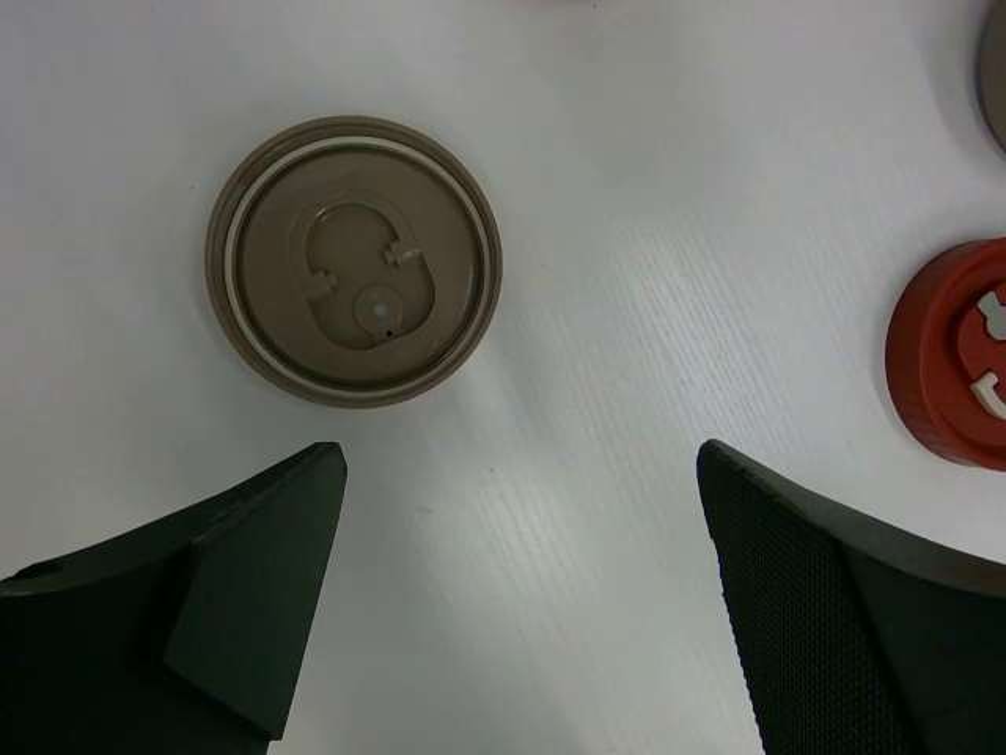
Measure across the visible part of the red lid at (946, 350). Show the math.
Actual size ≈ 10.0 cm
Edge pixels: (946, 252), (946, 458)
Size in pixels = 458 - 252 = 206 px
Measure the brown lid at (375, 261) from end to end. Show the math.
Actual size ≈ 11.8 cm
Edge pixels: (208, 261), (500, 261)
Size in pixels = 500 - 208 = 292 px
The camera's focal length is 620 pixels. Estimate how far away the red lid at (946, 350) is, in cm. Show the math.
Depth = focal length × actual size / size in pixels = 620 × 10.0 / 206 = 30.1 cm
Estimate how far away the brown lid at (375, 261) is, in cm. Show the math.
Depth = focal length × actual size / size in pixels = 620 × 11.8 / 292 = 25.1 cm
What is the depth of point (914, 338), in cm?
28.7
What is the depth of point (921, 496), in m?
0.307
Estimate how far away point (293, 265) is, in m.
0.249
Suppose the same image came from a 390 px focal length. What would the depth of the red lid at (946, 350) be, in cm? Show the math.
Depth = focal length × actual size / size in pixels = 390 × 10.0 / 206 = 18.9 cm
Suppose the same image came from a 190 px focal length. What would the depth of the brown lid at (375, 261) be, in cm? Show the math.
Depth = focal length × actual size / size in pixels = 190 × 11.8 / 292 = 7.7 cm
